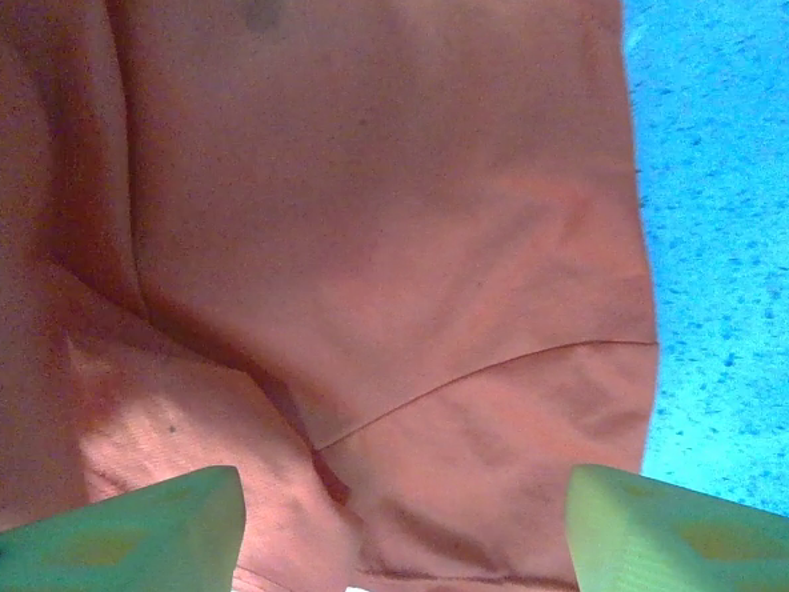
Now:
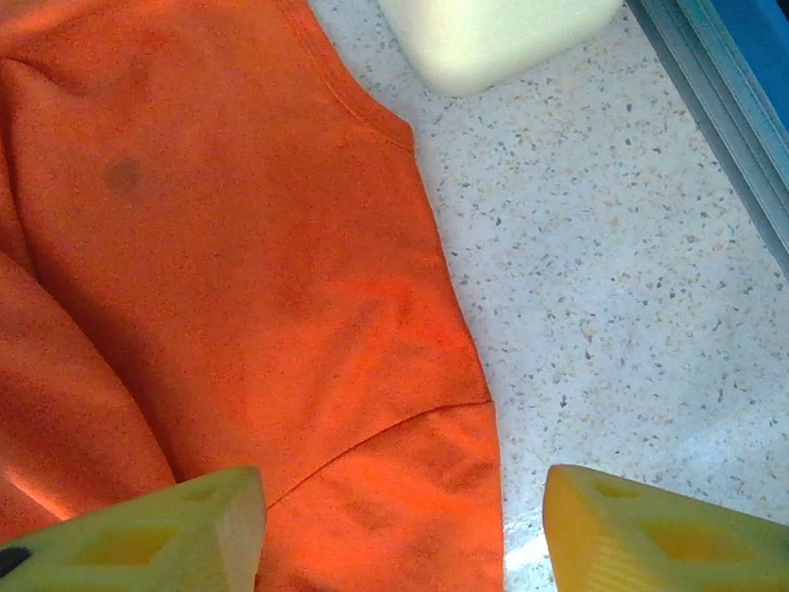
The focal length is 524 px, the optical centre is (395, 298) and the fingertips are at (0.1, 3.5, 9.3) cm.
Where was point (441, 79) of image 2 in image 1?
out of view
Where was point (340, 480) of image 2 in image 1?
[463, 403]
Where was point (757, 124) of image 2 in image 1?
out of view
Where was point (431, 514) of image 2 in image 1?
[559, 457]
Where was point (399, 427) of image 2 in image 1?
[540, 355]
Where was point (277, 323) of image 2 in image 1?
[419, 212]
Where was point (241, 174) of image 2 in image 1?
[409, 30]
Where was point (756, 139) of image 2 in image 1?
out of view
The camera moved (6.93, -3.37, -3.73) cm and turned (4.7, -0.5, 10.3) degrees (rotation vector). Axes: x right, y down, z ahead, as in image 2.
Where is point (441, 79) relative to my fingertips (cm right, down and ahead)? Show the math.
Match in image 1: out of view, so can't triangulate
Depth ≈ 25.9 cm
Right of the camera = (x - centre x) · depth / focal length = (441 - 395) · 25.9 / 524 = 2.3 cm
Down from the camera = (y - centre y) · depth / focal length = (79 - 298) · 25.9 / 524 = -10.8 cm
Offset = (right, down, depth) - fingertips = (2.3, -10.8, 25.9) - (0.1, 3.5, 9.3) = (2.2, -14.3, 16.6) cm
Would the fingertips close on that exact spot? no
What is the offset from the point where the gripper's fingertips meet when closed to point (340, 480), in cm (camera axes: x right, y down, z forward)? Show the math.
Match in image 1: (463, 403)
Lens distortion: small
Without the rotation = (463, 403) rotated by (-4.7, 0.5, -10.3) degrees = (491, 434)
Shift in x = 491 - 340 = 151 px
Pixels from centre = 491 - 395 = 96 px
Depth = (focal length · move right - pixels from centre · move ahead) / shift = (524 · 6.93 - 96 · (-3.73)) / 151 = (3631.32 - (-358.08)) / 151 = 3989.4 / 151 = 26.4 cm
Right of the camera = (x - centre x) · depth / focal length = (340 - 395) · 26.4 / 524 = -2.8 cm
Down from the camera = (y - centre y) · depth / focal length = (480 - 298) · 26.4 / 524 = 9.2 cm
Offset = (right, down, depth) - fingertips = (-2.8, 9.2, 26.4) - (0.1, 3.5, 9.3) = (-2.9, 5.7, 17.1) cm
Would the fingertips close on that exact spot? no
